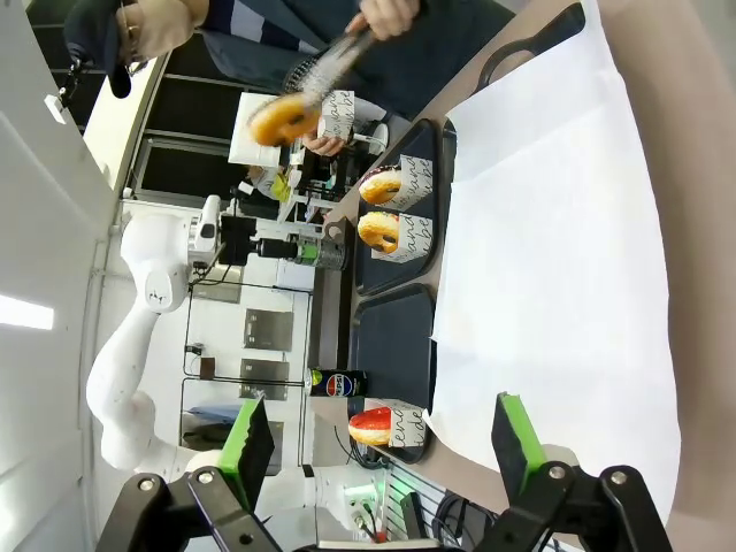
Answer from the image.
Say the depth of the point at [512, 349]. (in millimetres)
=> It's 379 millimetres away.
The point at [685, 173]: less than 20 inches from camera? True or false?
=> true
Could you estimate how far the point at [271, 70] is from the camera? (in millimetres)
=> 682 millimetres or so.
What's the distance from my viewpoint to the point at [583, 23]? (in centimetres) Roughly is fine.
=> Estimated at 30 centimetres.
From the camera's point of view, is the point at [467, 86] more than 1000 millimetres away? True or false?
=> false
